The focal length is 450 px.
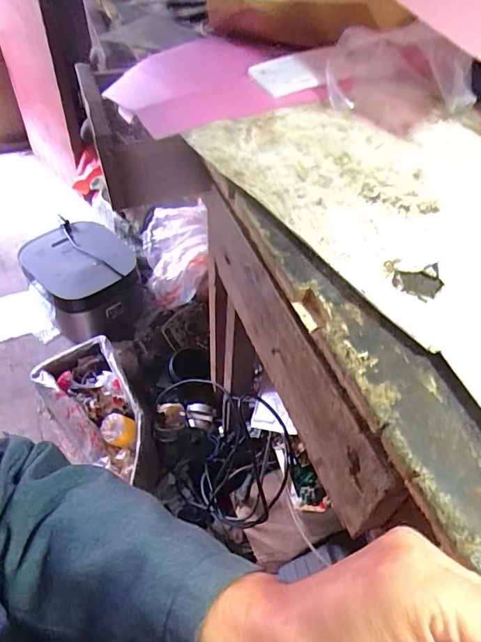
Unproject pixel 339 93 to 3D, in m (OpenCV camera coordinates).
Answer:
(0.120, -0.275, 0.542)

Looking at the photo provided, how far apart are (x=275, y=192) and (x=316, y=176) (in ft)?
0.155

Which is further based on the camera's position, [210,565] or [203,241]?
[203,241]

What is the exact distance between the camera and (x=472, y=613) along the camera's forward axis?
0.160 metres

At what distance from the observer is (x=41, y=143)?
163.6 centimetres

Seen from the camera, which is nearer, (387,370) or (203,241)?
(387,370)

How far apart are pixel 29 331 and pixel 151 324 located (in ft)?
1.148

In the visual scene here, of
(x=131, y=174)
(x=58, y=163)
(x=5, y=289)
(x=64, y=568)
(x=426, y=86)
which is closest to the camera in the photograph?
(x=64, y=568)

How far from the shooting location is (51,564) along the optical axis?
0.268 metres

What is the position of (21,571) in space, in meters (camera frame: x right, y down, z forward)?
(-0.134, 0.154, 0.274)

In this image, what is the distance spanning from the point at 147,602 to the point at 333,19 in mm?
655

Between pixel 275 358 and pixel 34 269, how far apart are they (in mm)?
898

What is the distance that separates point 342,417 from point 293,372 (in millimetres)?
90

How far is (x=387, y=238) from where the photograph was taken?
379 millimetres

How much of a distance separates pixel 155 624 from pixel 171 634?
0.011 m

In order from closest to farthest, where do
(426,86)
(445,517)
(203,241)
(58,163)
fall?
1. (445,517)
2. (426,86)
3. (203,241)
4. (58,163)

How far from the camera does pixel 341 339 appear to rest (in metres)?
0.305

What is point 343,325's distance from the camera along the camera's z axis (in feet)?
1.021

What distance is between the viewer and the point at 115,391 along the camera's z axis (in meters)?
1.011

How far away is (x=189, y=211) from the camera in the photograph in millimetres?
1222

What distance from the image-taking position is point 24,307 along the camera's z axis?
1.290 m

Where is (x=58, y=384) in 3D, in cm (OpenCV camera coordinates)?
(-40.0, 13.9, 98.5)

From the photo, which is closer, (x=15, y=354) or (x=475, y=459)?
(x=475, y=459)
